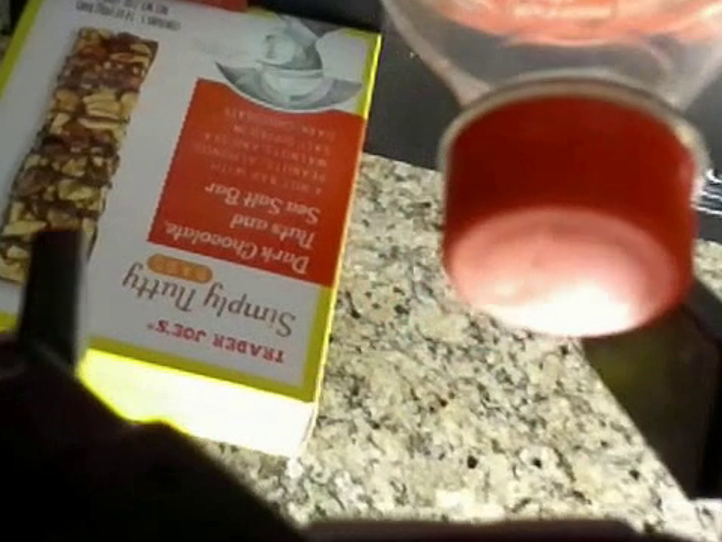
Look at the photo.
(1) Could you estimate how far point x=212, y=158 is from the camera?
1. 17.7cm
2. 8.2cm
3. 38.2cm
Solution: 3
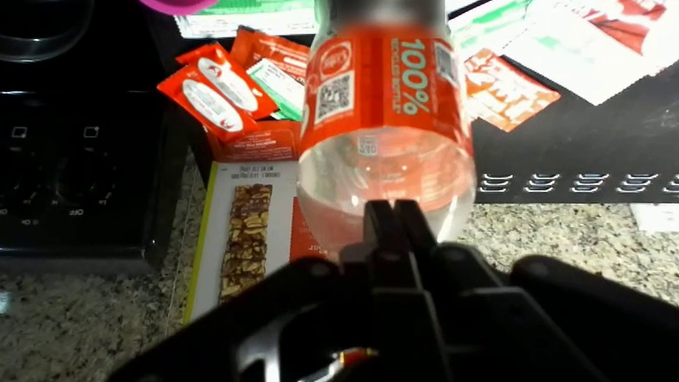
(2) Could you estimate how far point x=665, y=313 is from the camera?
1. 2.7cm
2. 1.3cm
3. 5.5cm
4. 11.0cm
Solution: 4
